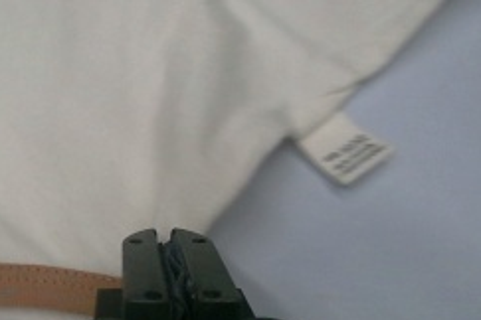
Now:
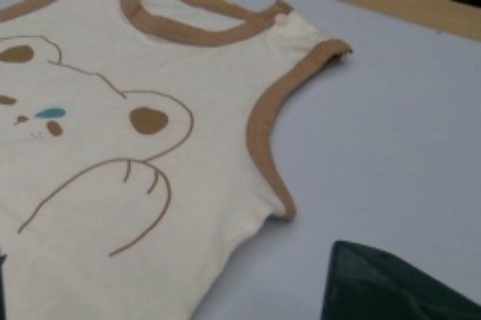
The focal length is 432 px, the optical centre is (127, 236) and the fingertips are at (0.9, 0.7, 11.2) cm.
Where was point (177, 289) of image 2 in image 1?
[373, 29]
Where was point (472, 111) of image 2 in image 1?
out of view
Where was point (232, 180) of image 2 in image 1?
out of view
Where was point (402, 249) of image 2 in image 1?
out of view
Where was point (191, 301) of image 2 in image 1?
[390, 42]
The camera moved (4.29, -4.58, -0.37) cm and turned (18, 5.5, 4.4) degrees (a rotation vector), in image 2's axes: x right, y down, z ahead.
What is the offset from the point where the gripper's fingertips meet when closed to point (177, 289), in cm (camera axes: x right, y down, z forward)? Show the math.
Same point in image 1: (373, 29)
Lens distortion: small
Without the rotation = (373, 29) rotated by (-18, -5.5, -4.4) degrees = (292, 170)
Parallax in y = 170 - 289 = -119 px
Pixels from centre = 170 - 236 = -66 px
Depth = (focal length * move down - pixels from centre * move ahead) / parallax = (432 * (-4.58) - (-66) * (-0.37)) / (-119) = (-1978.56 - 24.42) / (-119) = -2002.98 / (-119) = 16.8 cm
Right of the camera = (x - centre x) * depth / focal length = (177 - 127) * 16.8 / 432 = 1.9 cm
Down from the camera = (y - centre y) * depth / focal length = (289 - 236) * 16.8 / 432 = 2.1 cm
Offset = (right, down, depth) - fingertips = (1.9, 2.1, 16.8) - (0.9, 0.7, 11.2) = (1.0, 1.4, 5.6) cm
Between the fingers? no
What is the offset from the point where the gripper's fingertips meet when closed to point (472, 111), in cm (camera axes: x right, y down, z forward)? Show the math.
Same point in image 1: out of view, so can't triangulate
Depth by eye ~ 22.7 cm
Right of the camera ~ 18.3 cm
Down from the camera ~ -6.7 cm
Offset = (right, down, depth) - fingertips = (18.3, -6.7, 22.7) - (0.9, 0.7, 11.2) = (17.4, -7.4, 11.5) cm
Between the fingers? no
